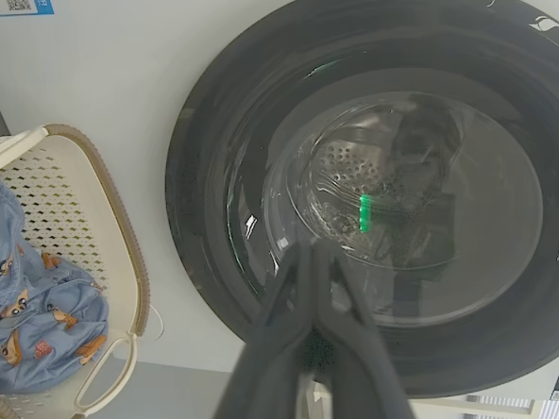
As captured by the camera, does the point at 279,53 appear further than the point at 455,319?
No

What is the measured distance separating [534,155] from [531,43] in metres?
0.118

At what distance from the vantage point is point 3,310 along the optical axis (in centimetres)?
49.5

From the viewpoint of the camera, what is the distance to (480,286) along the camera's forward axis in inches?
20.61

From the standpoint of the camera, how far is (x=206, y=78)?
1.347ft

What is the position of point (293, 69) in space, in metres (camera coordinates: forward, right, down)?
(0.397, 0.012, -0.121)

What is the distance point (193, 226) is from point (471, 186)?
297mm

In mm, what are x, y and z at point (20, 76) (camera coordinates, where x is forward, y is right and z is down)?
(490, -263, -136)

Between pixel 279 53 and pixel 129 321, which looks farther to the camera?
pixel 129 321

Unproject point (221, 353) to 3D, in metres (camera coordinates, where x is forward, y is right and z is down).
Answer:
(0.689, -0.080, 0.201)

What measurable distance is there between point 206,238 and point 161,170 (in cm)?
8.8

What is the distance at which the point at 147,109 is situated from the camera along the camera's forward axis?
47.8cm

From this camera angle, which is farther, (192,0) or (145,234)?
(145,234)

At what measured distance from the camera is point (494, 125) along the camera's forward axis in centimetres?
42.1

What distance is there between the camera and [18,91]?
502 mm

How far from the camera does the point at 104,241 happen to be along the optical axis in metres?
0.584

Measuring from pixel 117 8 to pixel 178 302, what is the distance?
376 millimetres

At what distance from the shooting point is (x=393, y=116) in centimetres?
44.8

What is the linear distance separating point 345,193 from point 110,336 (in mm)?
322

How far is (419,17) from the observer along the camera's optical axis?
346mm

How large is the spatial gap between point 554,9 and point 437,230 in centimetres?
26.1
